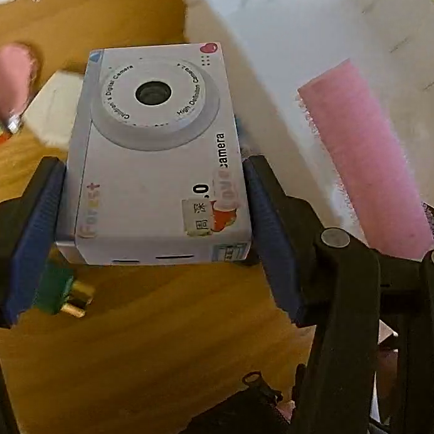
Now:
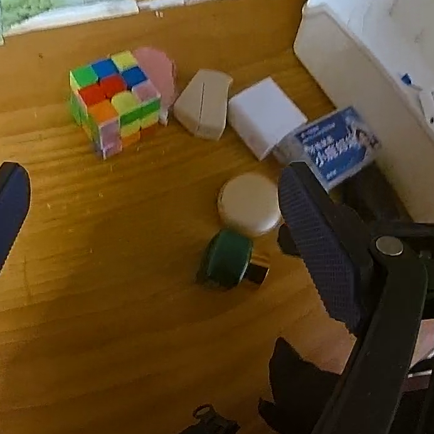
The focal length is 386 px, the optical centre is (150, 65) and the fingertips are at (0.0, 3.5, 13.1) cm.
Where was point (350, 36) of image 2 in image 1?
[225, 30]
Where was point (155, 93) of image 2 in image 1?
out of view
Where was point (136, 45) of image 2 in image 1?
[1, 43]
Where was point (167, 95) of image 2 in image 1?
[17, 105]
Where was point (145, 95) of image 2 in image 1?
out of view
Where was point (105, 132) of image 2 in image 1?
out of view
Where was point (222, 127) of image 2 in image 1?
[68, 137]
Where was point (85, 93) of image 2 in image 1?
out of view
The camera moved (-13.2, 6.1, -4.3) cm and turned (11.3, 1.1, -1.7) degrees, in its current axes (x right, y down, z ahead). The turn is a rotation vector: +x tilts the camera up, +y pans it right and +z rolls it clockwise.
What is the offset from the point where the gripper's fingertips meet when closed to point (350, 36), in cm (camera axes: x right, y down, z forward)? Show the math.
Match in image 1: (225, 30)
Lens distortion: too large to triangulate
Depth by eye ≈ 31.6 cm
Right of the camera ≈ 18.1 cm
Down from the camera ≈ -2.6 cm
Offset = (right, down, depth) − fingertips = (18.1, -2.6, 31.6) − (0.0, 3.5, 13.1) = (18.1, -6.1, 18.5) cm
Between the fingers? no
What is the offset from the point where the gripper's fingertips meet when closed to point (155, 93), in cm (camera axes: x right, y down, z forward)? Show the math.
Match in image 1: out of view, so can't triangulate
Depth by eye ≈ 28.8 cm
Right of the camera = (x − centre x) × depth ÷ focal length = (155 − 150) × 28.8 ÷ 386 = 0.4 cm
Down from the camera = (y − centre y) × depth ÷ focal length = (93 − 65) × 28.8 ÷ 386 = 2.1 cm
Offset = (right, down, depth) − fingertips = (0.4, 2.1, 28.8) − (0.0, 3.5, 13.1) = (0.4, -1.4, 15.7) cm
Between the fingers? no
